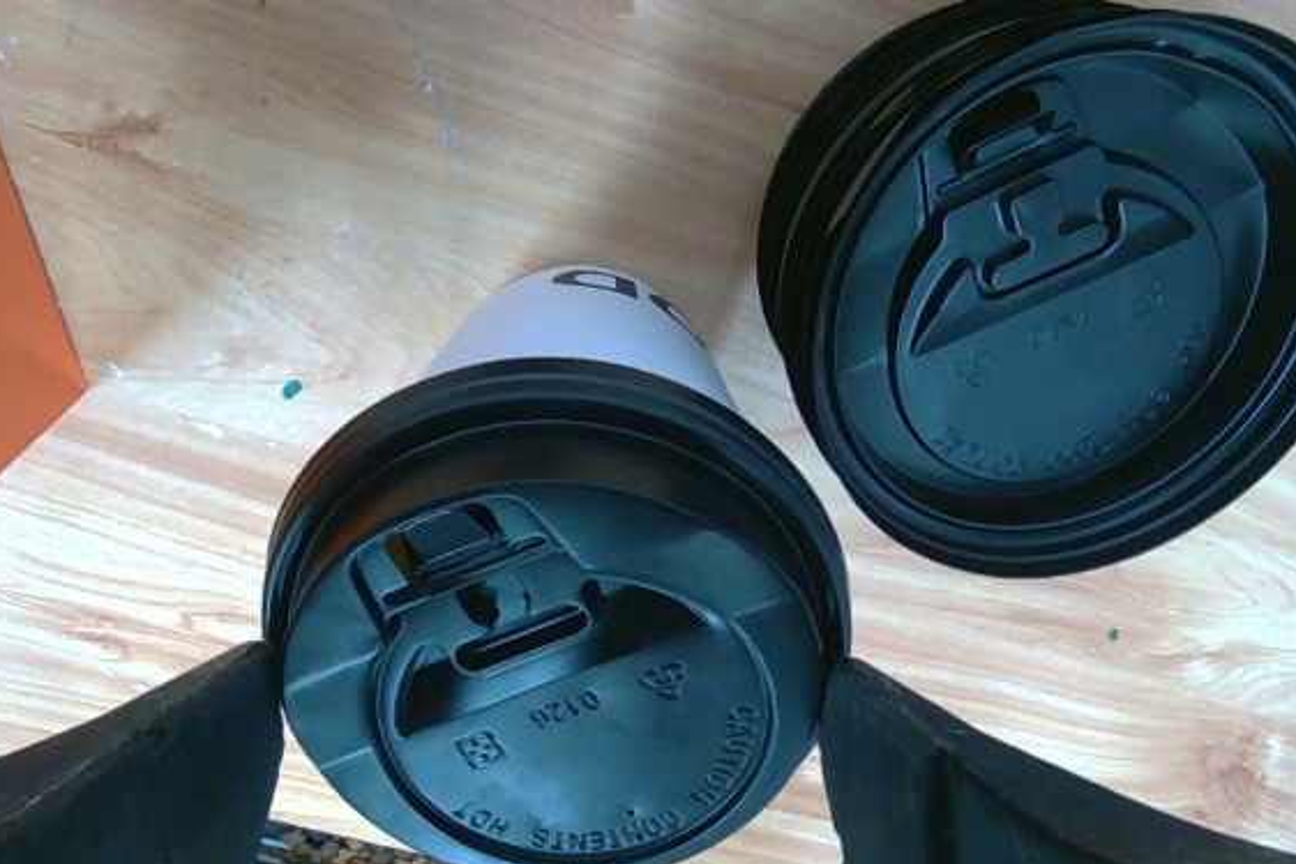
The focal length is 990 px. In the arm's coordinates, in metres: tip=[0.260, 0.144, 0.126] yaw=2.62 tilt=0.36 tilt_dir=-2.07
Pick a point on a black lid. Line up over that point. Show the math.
Black lid: at (559, 600)
Where the gripper would land: (548, 666)
Error right in the image ~ 0.003 m
Error up in the image ~ 0.018 m
Image right, in the arm's axes = (cos(yaw), sin(yaw)) = (cos(2.62), sin(2.62)) = (-0.867, 0.498)
Image up, in the arm's axes = (-sin(yaw), cos(yaw)) = (-0.498, -0.867)
Move = error right * image right + error up * image up = 0.003 * (-0.867, 0.498) + 0.018 * (-0.498, -0.867) = (-0.012, -0.014) m
Target = tip + move = (0.260, 0.144) + (-0.012, -0.014) = (0.248, 0.130) m
Distance to move = sqrt((-0.012)**2 + (-0.014)**2) = 0.018 m
Lined up already (within 0.02 m)? 0.018 < 0.02, so yes
